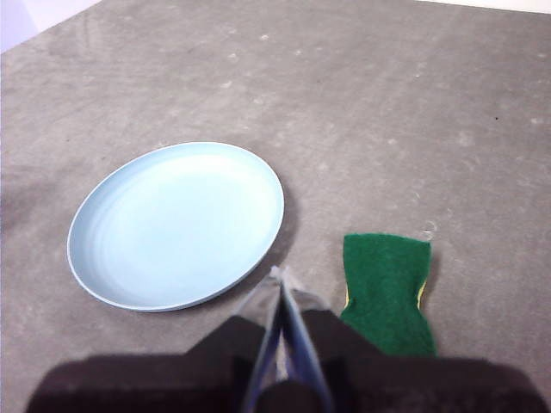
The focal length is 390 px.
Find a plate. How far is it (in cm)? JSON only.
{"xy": [182, 221], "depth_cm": 38.3}
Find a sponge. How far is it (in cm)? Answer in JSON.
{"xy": [387, 266], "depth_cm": 28.8}
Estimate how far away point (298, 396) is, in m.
0.075
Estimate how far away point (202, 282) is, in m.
0.333
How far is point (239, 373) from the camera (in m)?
0.064
